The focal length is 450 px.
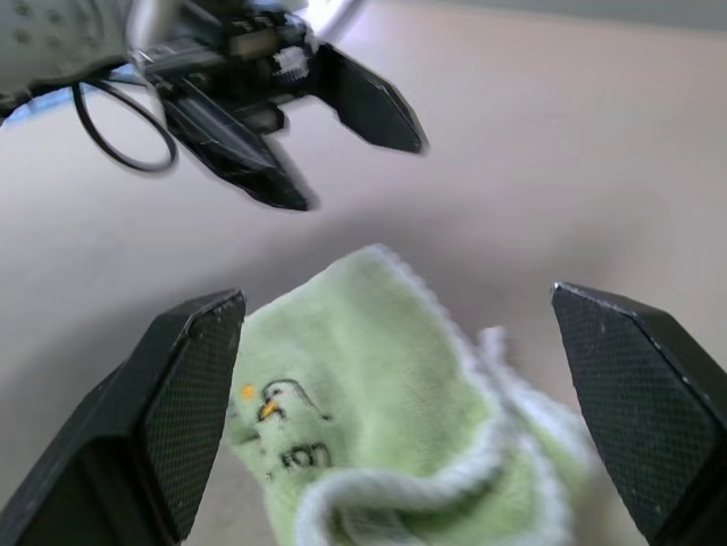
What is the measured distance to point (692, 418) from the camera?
61 millimetres

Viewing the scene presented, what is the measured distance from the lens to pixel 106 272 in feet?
1.16

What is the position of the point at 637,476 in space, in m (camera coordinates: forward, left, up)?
(0.072, -0.046, -0.033)

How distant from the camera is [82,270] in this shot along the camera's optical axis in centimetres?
36.2

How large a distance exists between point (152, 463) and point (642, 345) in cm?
7.5

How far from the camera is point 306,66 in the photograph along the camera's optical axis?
0.21 meters

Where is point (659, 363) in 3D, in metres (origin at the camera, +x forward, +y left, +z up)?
(0.067, -0.046, -0.014)

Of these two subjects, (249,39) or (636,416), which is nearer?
(636,416)

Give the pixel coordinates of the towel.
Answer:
[375,374]

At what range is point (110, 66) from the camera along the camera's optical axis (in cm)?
24.0

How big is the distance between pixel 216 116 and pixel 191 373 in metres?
0.12

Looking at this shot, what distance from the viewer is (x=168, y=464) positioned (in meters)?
0.06

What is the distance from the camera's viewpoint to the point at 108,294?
1.095 feet

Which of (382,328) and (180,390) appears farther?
(382,328)

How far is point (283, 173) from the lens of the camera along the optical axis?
0.494 feet

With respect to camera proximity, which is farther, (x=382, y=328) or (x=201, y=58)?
(x=382, y=328)

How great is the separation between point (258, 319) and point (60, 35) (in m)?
0.17

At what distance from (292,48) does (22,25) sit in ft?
0.42
